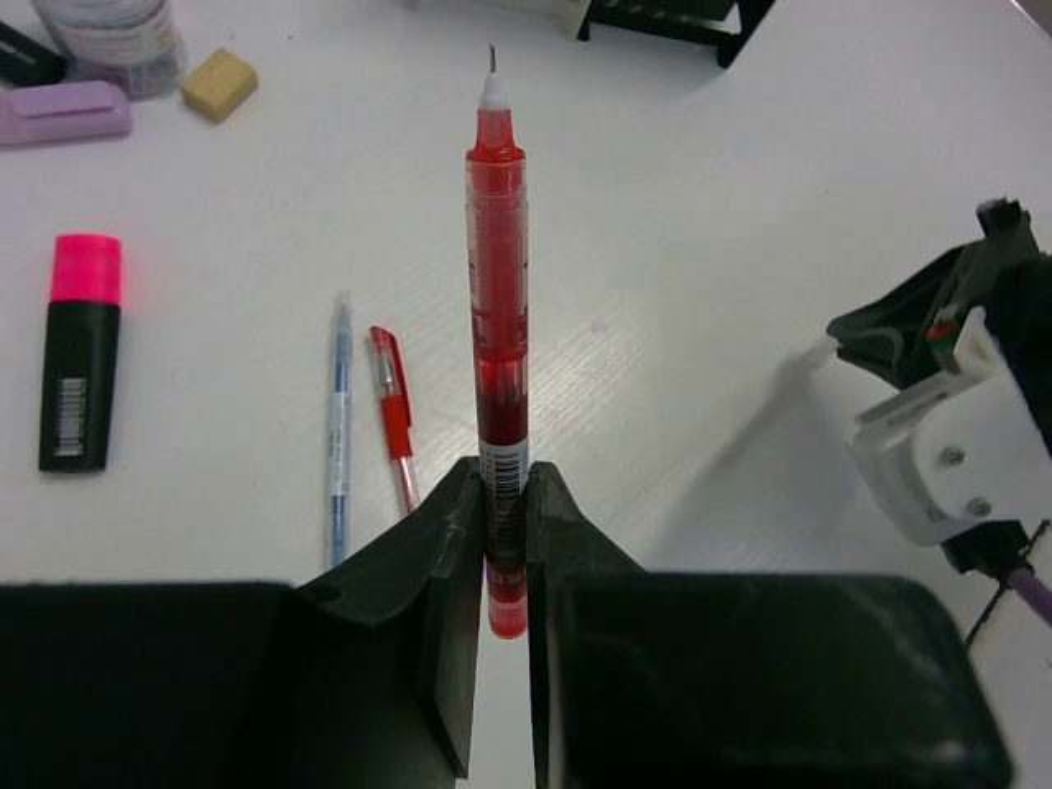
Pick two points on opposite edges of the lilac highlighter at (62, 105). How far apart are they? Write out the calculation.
True size ≈ 2.4 cm
Opposite edges: (61, 85), (66, 139)
Size in pixels = sqrt((66 - 61)^2 + (139 - 85)^2) = 54 px
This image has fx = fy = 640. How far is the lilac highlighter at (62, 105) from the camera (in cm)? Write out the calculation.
Distance = focal length * true size / size in pixels = 640 * 2.4 / 54 = 28.4 cm
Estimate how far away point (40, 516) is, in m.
0.259
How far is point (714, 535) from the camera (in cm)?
32.9
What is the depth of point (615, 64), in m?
0.407
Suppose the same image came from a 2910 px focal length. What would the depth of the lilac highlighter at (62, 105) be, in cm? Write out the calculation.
Distance = focal length * true size / size in pixels = 2910 * 2.4 / 54 = 129.3 cm
